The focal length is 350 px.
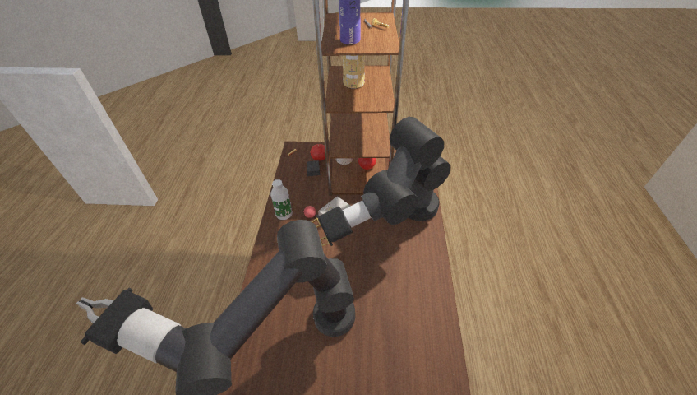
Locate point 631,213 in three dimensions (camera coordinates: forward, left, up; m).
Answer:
(2.337, -1.873, -0.106)

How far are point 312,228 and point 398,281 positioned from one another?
0.42 metres

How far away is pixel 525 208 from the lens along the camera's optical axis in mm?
2382

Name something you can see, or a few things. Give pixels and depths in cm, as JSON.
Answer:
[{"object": "can", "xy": [353, 71], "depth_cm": 105.0}, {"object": "bottle", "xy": [281, 201], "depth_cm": 111.8}, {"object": "block", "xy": [312, 168], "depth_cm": 132.2}]

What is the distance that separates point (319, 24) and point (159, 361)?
0.76m

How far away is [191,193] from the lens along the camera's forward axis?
2531 mm

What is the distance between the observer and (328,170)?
116.8 cm

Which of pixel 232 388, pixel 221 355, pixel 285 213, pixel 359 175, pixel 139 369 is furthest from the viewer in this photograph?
pixel 139 369

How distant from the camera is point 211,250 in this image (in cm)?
218.8

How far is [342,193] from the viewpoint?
4.121 feet

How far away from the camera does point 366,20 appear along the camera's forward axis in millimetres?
1039

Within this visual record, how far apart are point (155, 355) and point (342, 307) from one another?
0.39 meters

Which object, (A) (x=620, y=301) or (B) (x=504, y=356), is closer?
(B) (x=504, y=356)

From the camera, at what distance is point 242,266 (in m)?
2.11

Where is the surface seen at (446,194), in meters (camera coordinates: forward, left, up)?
(2.484, -0.690, 0.020)

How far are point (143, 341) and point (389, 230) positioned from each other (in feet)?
2.44

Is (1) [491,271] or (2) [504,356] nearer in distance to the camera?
(2) [504,356]

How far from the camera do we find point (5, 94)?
6.090ft
